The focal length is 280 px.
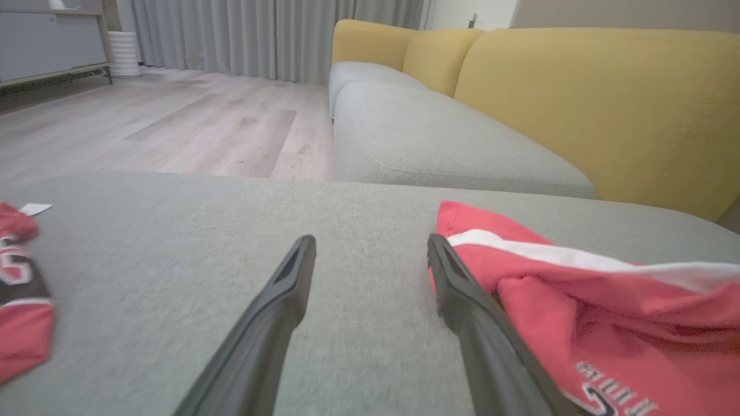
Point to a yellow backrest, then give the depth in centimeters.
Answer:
(578, 92), 74.4 centimeters

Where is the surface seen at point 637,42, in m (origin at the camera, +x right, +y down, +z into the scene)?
(0.619, -0.415, 0.618)

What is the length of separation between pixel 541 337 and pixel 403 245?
12.7 centimetres

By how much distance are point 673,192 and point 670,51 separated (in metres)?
0.29

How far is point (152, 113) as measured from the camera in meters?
1.64

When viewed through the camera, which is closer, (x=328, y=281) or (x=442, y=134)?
(x=328, y=281)

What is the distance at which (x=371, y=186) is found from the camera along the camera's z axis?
1.195 ft

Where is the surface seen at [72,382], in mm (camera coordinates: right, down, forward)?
(-144, 78, 127)

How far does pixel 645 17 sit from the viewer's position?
2.804 ft

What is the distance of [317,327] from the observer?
169 millimetres

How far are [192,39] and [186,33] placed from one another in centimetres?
7.4

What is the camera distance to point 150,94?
2.01m

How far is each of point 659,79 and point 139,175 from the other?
0.93 metres

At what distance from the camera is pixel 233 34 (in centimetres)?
299.1

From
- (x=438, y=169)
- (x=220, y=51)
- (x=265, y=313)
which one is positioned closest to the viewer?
(x=265, y=313)

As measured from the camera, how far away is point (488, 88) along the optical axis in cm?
117.8

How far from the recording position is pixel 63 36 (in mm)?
1637

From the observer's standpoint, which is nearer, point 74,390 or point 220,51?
point 74,390
